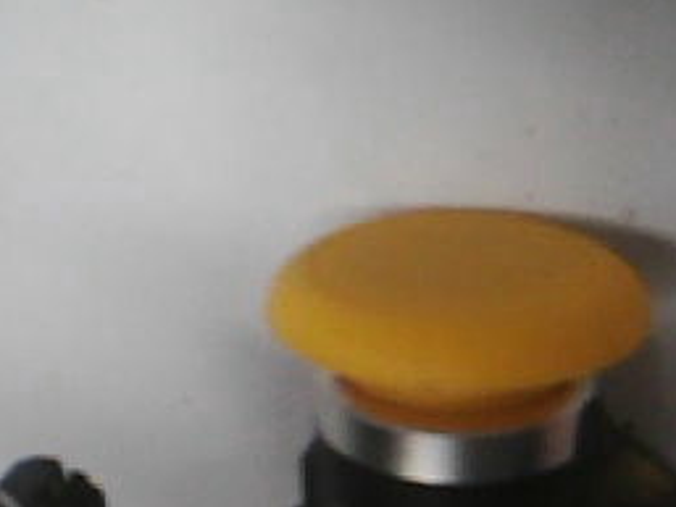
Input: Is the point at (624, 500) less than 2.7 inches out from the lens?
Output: No
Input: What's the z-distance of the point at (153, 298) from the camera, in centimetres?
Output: Roughly 15.6 centimetres.
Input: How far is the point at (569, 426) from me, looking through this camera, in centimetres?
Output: It's about 12.6 centimetres away.
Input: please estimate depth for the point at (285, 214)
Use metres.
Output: I'd say 0.149 metres.
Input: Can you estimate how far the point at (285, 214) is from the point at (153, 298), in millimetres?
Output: I get 20 millimetres.
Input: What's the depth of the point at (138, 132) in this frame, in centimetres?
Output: That's 14.9 centimetres.
